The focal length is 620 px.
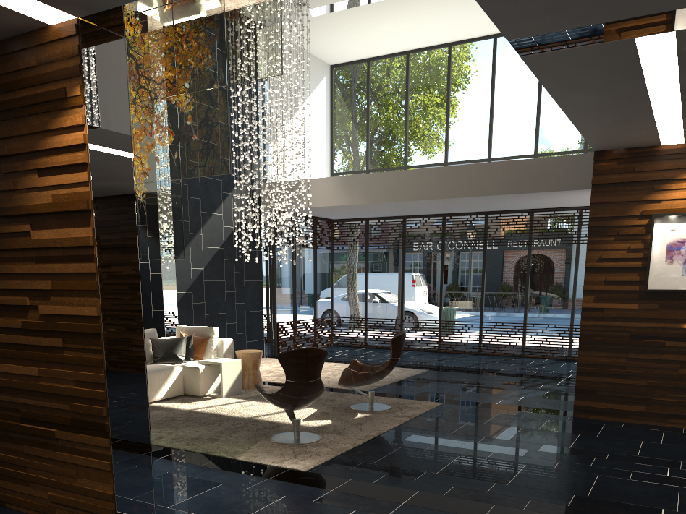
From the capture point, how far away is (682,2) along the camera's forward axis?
3371 mm

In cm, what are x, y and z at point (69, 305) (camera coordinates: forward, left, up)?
(356, 155, -27)

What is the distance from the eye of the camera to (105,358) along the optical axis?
3.45 metres

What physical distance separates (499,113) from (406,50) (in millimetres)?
2354

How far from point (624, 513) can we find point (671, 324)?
3.12 metres

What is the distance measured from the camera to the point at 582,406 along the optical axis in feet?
22.2

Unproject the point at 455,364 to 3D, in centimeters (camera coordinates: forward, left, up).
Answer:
(1116, -203, -191)

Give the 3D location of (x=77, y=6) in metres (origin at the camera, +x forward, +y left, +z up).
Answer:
(3.37, 1.28, 1.17)

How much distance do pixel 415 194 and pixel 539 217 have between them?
2758mm

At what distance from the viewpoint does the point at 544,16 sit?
3523 millimetres

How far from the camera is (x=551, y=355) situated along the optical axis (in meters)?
11.9

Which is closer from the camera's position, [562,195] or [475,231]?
[562,195]

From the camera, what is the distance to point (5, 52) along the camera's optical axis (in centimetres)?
376

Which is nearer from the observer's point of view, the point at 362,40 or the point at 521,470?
the point at 521,470

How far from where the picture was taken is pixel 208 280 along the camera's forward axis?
10771mm

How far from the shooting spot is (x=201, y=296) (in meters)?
10.6

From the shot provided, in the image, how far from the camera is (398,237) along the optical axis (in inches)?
535

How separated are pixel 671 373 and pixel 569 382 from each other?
9.38 ft

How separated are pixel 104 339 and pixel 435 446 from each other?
3.26 metres

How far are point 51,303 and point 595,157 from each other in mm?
5514

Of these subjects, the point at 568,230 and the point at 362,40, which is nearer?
the point at 568,230

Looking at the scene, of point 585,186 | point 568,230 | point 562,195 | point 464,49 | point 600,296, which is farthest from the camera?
point 464,49

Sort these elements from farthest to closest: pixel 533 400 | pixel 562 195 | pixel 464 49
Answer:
pixel 464 49, pixel 562 195, pixel 533 400
